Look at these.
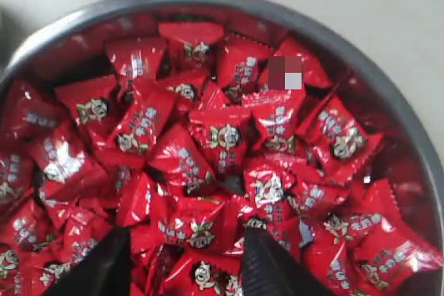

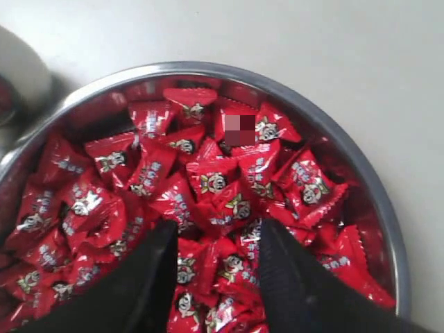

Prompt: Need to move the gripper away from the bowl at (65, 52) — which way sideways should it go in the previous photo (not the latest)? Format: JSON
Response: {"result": "right"}

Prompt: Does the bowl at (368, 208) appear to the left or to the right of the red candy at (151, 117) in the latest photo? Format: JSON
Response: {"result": "right"}

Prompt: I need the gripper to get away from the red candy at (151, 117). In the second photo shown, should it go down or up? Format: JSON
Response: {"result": "down"}

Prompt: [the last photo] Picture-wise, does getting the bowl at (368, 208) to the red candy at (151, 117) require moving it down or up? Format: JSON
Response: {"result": "up"}

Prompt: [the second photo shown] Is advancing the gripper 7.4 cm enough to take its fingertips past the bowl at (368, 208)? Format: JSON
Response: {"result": true}

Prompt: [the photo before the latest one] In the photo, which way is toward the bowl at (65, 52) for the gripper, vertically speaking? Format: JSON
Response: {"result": "up"}

